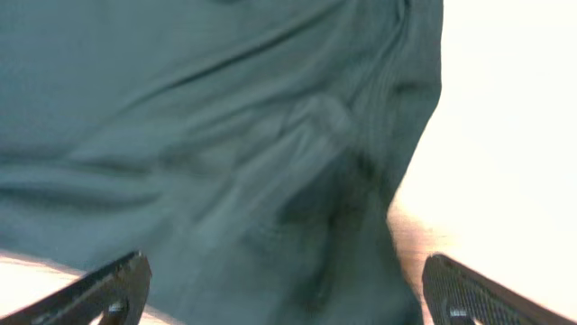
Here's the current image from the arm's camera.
[INFO] in-hand camera vertical offset from the tool axis to the dark fabric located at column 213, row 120: Up 0.001 metres
[INFO] lateral gap from the fingertips to the dark fabric: Left 0.061 metres
[INFO] TCP to the dark fabric along tool axis: 0.163 metres
